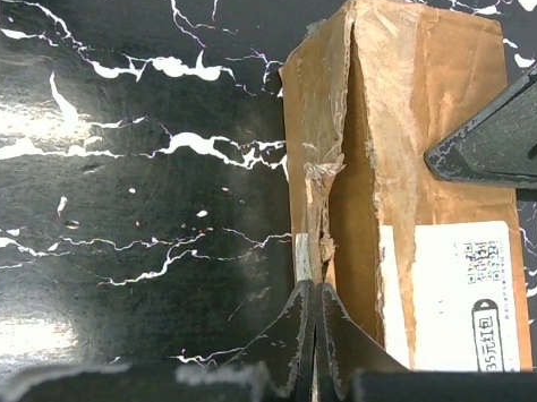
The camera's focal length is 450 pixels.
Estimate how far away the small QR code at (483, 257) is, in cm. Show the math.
Actual size ≈ 1.5 cm
Edge pixels: (481, 241), (486, 280)
Apparent size = √((486 − 481)² + (280 − 241)²) = 39 px
Distance from the camera = focal length × actual size ÷ apparent size = 450 × 1.5 ÷ 39 = 17.3 cm
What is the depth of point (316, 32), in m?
0.171
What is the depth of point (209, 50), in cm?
20.0
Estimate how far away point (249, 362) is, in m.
0.081
